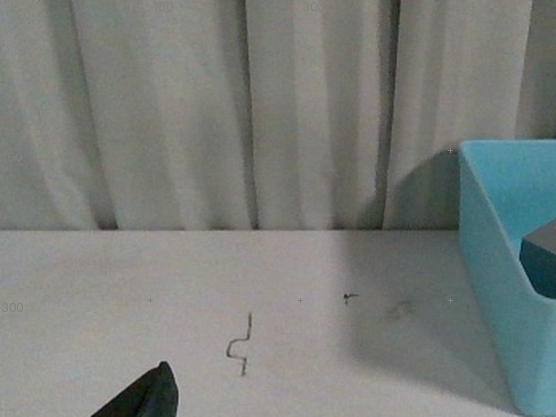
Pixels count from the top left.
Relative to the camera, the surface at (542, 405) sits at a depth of 15.2 inches.
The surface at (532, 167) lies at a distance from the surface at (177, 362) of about 13.4 inches.
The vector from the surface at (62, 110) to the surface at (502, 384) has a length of 16.8 inches.
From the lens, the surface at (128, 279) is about 22.3 inches away.
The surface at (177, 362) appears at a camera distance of 18.6 inches.
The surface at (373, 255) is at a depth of 22.7 inches.
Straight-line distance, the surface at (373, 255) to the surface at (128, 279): 8.5 inches.
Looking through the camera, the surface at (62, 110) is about 22.8 inches away.
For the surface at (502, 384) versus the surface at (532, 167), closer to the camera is the surface at (502, 384).
